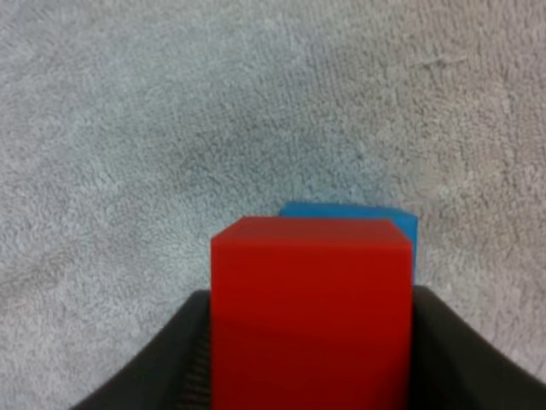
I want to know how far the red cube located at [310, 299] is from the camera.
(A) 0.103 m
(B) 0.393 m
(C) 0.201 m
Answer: (A) 0.103 m
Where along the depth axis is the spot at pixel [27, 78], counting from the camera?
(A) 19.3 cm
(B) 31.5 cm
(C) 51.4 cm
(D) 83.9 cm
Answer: (A) 19.3 cm
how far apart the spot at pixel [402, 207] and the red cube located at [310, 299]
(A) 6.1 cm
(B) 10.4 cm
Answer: (B) 10.4 cm
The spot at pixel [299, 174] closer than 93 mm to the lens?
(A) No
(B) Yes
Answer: (A) No
